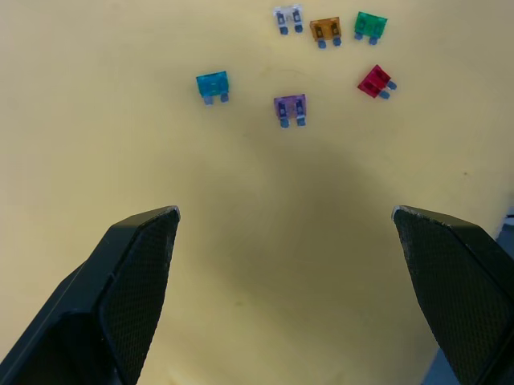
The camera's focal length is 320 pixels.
- In this image, is the red fuse @ (377, 80) narrower than 3 cm? True or false?
= True.
- Not the pixel distance, the real one: how far is the red fuse @ (377, 80) from the purple fuse @ (290, 107) (cm)? Roughly is fine.
= 6
